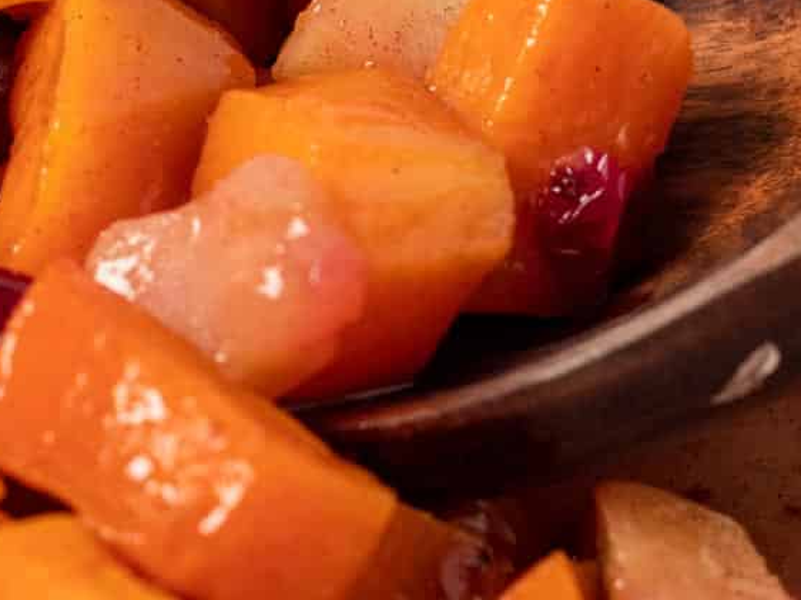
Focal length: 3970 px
What size is the glazed squash piece near (170, 462) along its longest edge (millimeters)?
Around 34 mm.

What distance is the glazed squash piece near (170, 462) from the camera at (millimeters)?
Around 312 mm.

